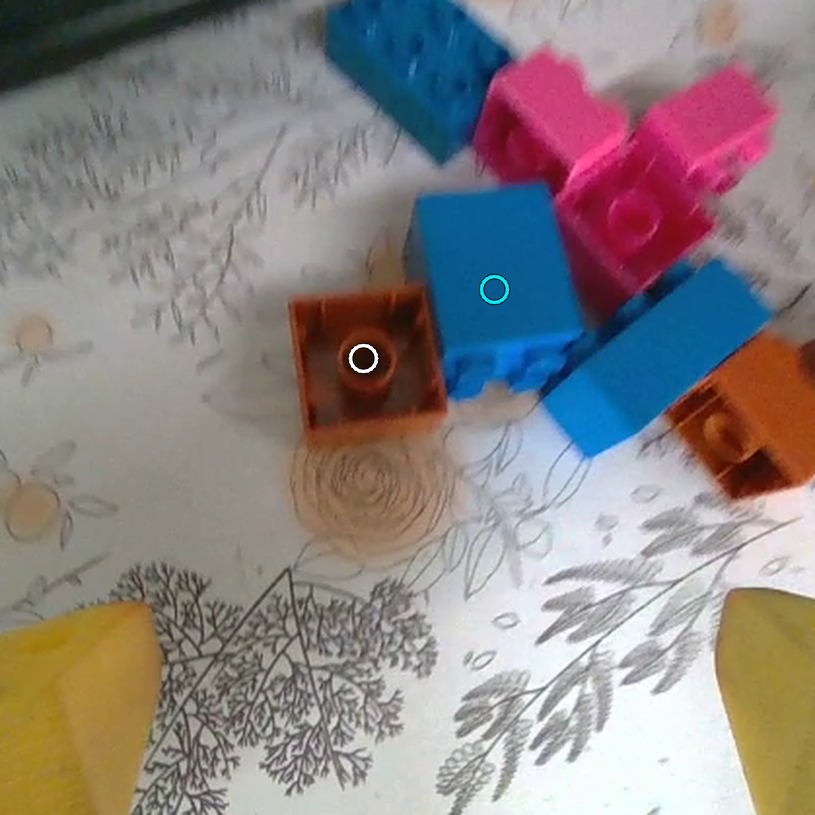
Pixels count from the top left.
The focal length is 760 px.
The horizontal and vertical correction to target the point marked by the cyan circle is 1.4 centimeters to the right and 1.2 centimeters up.
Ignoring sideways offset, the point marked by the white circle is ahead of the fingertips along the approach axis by 8.9 centimeters.
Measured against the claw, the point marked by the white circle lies left.
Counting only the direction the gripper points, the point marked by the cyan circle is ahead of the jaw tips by 8.9 centimeters.
